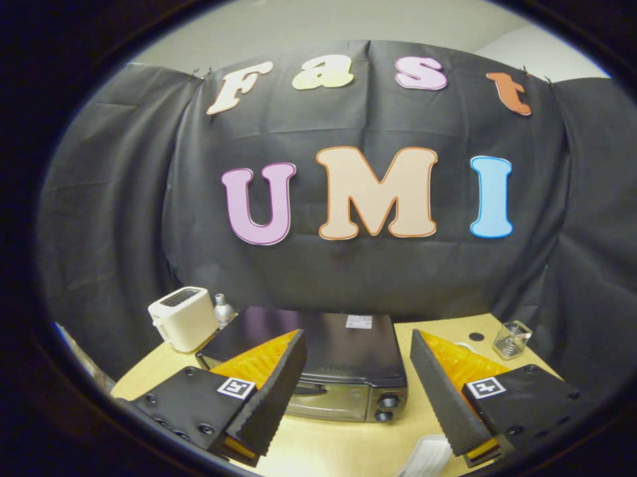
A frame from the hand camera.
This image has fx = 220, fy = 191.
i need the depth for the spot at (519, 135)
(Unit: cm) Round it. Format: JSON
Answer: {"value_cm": 45}
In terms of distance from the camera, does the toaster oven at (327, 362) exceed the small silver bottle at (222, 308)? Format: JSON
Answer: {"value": false}
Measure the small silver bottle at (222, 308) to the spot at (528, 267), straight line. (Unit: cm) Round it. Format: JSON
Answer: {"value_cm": 103}
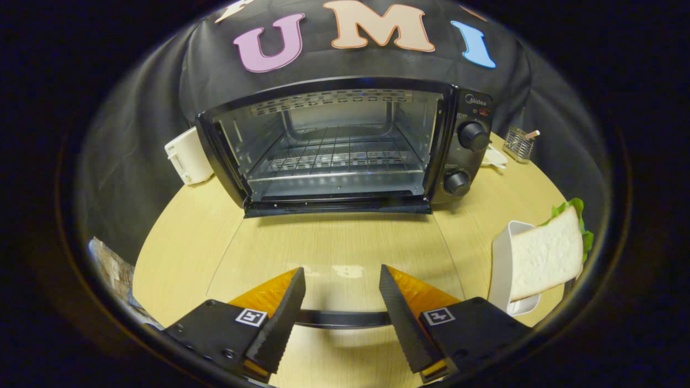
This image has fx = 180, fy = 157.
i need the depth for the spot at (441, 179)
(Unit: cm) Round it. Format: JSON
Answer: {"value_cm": 19}
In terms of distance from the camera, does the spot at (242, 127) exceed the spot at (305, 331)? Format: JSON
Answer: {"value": true}
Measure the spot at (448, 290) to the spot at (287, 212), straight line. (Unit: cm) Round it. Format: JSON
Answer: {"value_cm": 22}
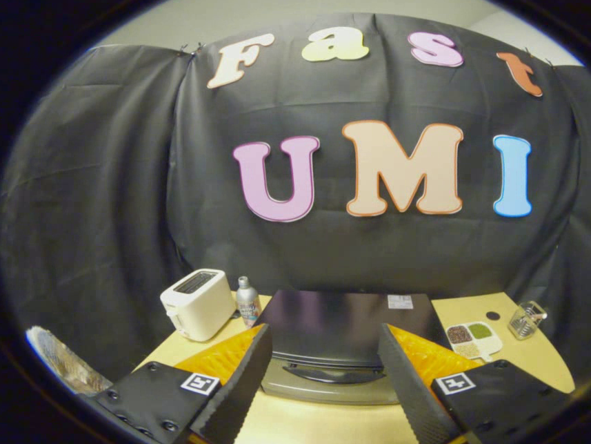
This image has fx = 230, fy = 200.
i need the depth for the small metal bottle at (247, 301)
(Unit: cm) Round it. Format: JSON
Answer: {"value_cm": 54}
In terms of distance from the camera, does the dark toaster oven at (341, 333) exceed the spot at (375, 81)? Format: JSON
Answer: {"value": false}
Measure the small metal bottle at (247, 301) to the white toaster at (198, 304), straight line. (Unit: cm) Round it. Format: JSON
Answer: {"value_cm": 13}
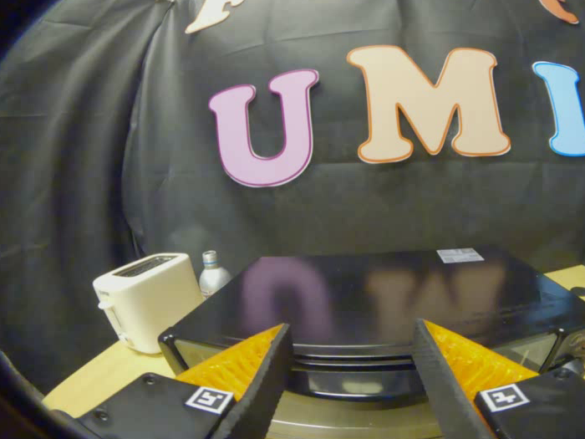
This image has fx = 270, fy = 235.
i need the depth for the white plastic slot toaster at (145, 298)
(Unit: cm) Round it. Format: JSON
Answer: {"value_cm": 40}
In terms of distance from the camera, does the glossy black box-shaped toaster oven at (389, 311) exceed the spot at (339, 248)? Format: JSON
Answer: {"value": false}
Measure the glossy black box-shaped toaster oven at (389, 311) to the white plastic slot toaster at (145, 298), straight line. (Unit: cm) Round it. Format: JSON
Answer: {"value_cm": 40}
